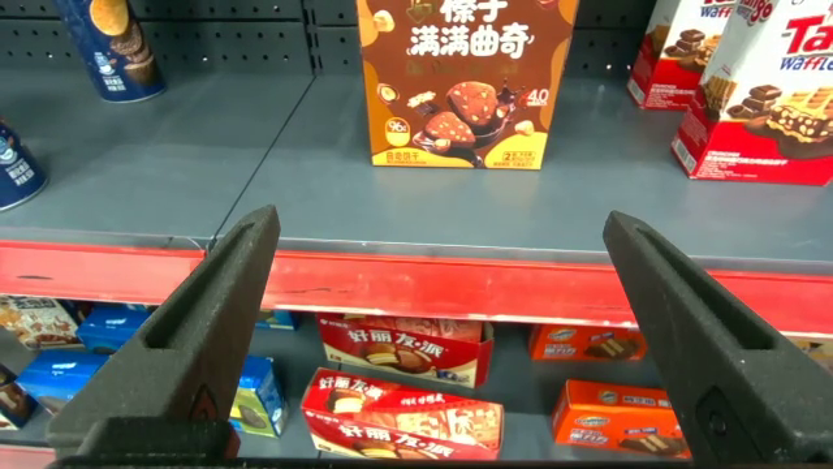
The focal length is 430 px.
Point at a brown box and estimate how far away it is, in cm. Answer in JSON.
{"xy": [464, 57], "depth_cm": 28.6}
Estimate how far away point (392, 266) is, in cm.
27.7
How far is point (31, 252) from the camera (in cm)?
29.5
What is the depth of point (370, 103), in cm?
31.3
